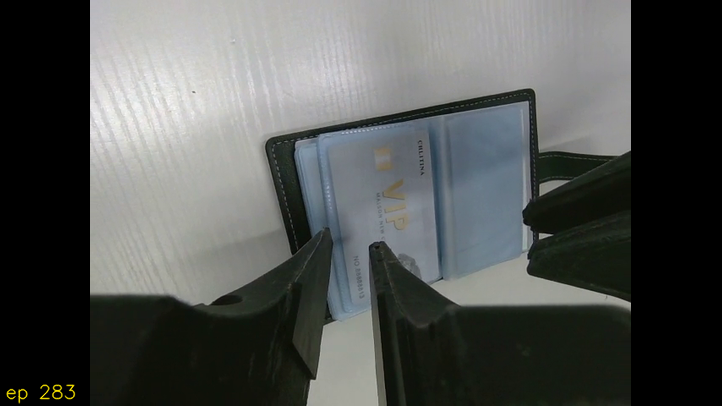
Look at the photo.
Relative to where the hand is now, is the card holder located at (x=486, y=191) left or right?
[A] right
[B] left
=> A
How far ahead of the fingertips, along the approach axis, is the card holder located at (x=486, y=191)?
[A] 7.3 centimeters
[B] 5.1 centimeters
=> B
